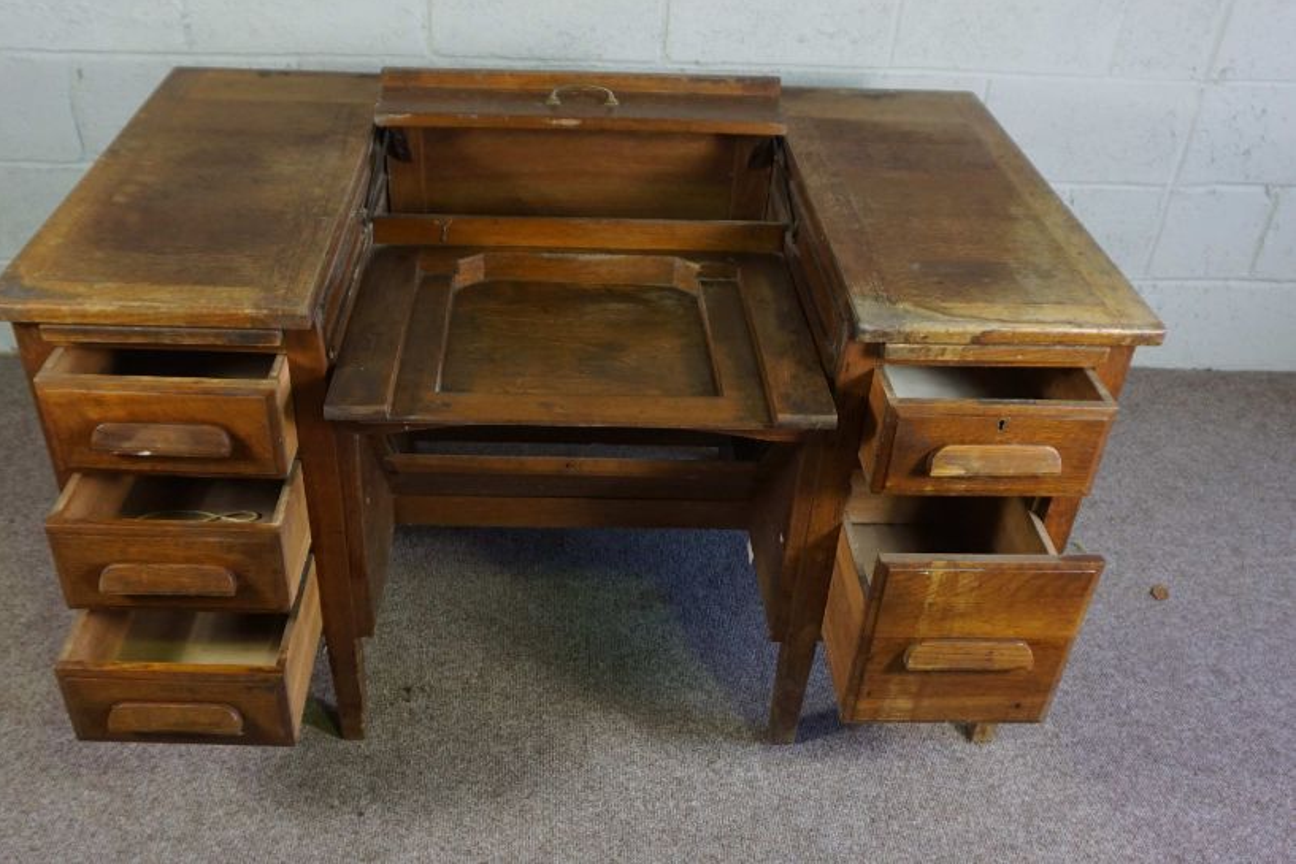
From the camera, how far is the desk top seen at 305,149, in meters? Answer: 2.39 metres
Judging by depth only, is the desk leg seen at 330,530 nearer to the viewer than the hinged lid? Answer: Yes
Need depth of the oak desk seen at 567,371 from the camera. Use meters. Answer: 2.22 metres
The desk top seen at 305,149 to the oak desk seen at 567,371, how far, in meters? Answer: 0.54 metres
